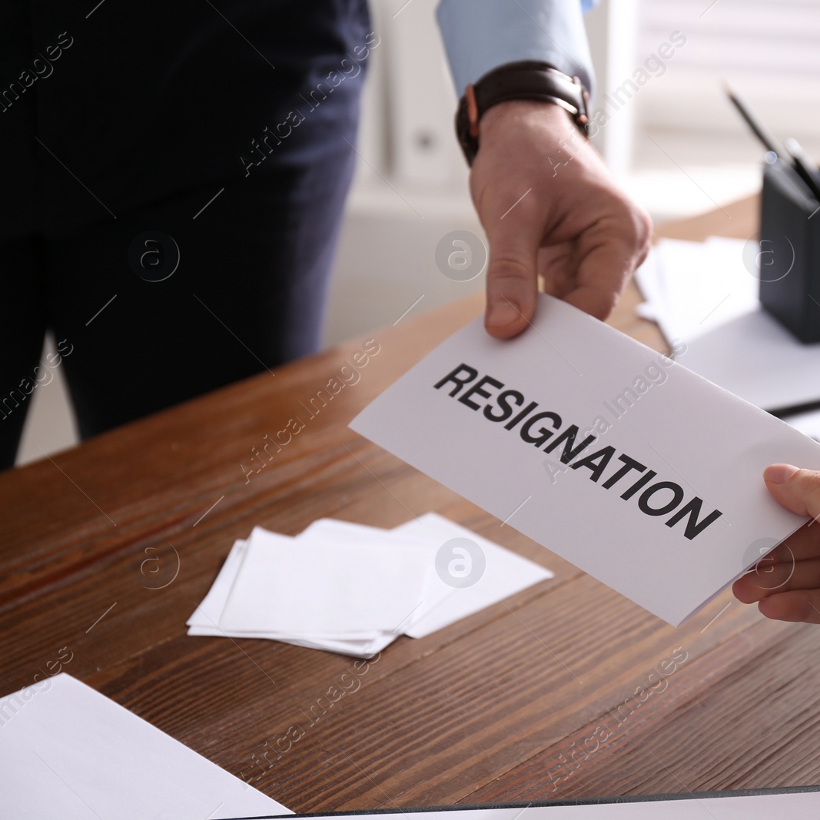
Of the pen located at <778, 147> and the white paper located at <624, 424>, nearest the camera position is the white paper.
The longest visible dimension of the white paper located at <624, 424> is 17.2 centimeters.
